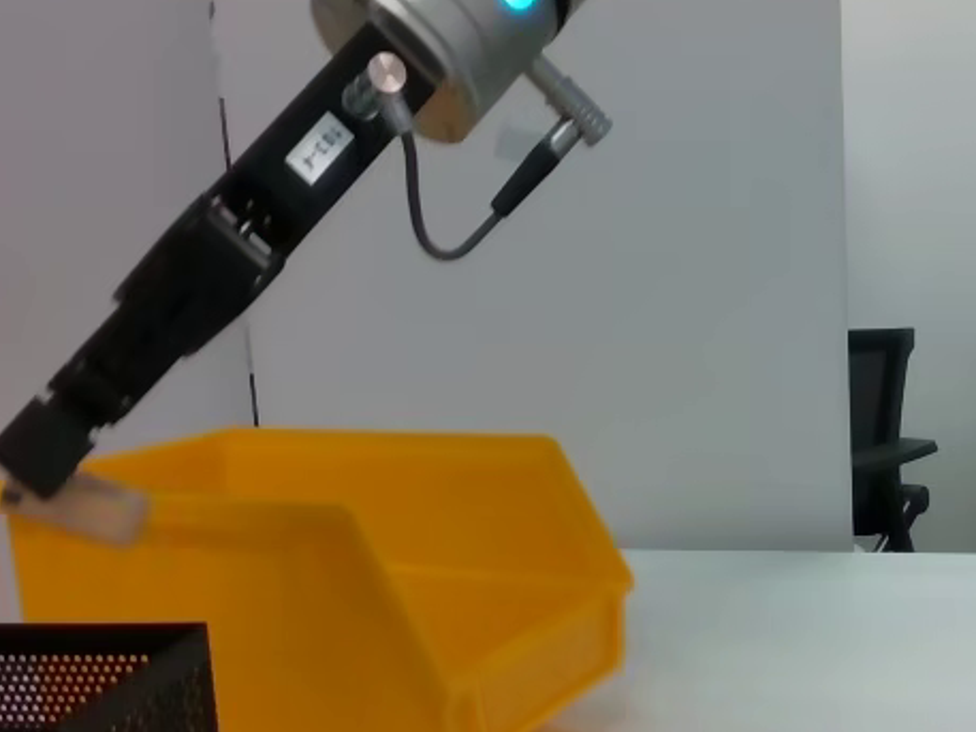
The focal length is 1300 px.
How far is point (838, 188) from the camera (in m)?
0.784
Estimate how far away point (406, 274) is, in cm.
85.2
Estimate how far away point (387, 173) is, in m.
0.840
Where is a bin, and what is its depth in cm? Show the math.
Position in the image: (473, 607)
Edge pixels: (26, 618), (619, 632)
Size in pixels = √((619 − 26)² + (632 − 618)²) = 593 px
Physical size ≈ 23.1 cm
Depth = focal length × physical size ÷ size in pixels = 1300 × 23.1 ÷ 593 = 50.6 cm
